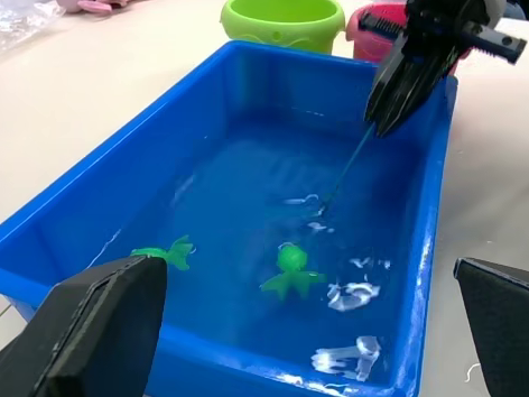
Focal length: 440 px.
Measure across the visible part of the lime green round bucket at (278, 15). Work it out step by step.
Actual size ≈ 12.2 cm
Endpoints: (223, 7), (344, 26)
Size in the image = √((344 − 223)² + (26 − 7)²) = 122 px
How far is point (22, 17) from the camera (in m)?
0.616
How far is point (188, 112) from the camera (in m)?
0.333
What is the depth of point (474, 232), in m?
0.339
